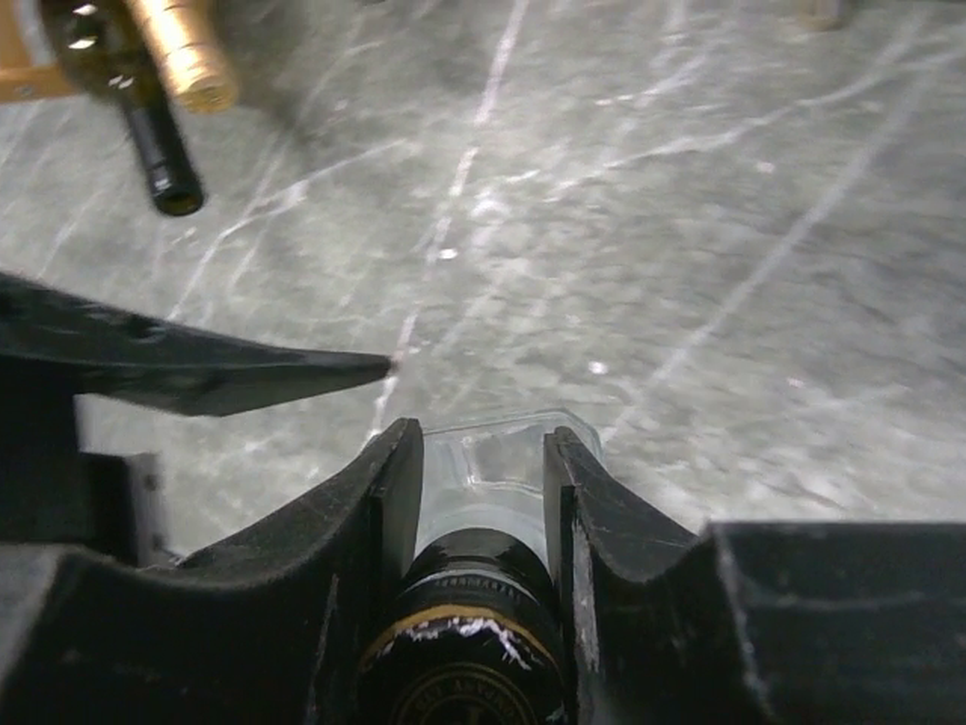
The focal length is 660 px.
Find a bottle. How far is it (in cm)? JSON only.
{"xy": [461, 665], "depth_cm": 8.9}
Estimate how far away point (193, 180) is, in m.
0.356
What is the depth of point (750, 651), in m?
0.036
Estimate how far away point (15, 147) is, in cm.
53.3
